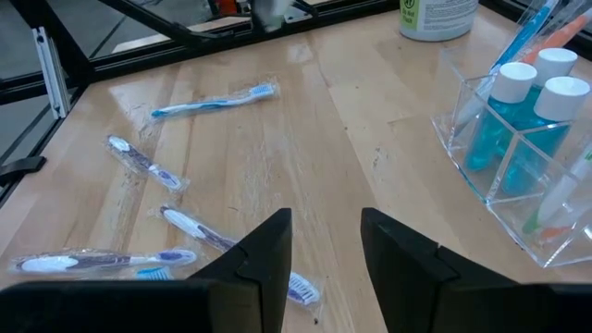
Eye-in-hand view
Say whether the toothbrush at pixel (262, 92) is less than 5 inches from the pincer tips.
A) No
B) Yes
A

